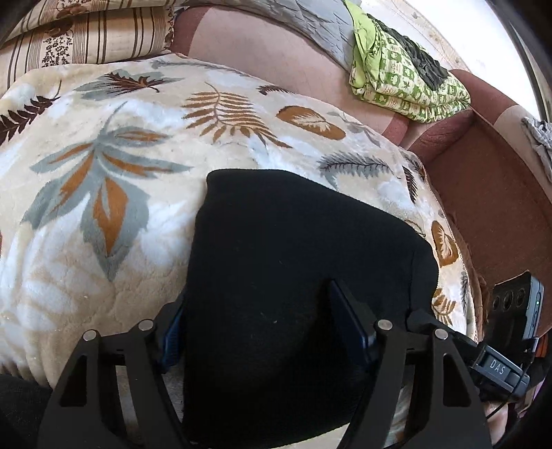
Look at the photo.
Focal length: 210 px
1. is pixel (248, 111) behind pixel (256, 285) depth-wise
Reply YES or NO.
YES
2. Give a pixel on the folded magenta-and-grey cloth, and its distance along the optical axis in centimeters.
I can't spot any folded magenta-and-grey cloth.
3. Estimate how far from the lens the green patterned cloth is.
35.9 centimeters
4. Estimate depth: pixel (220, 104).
25.6 centimeters
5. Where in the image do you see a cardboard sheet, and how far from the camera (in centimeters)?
This image doesn't seem to have a cardboard sheet in it.
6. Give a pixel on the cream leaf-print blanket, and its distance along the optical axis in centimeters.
(103, 180), 12.3 centimeters
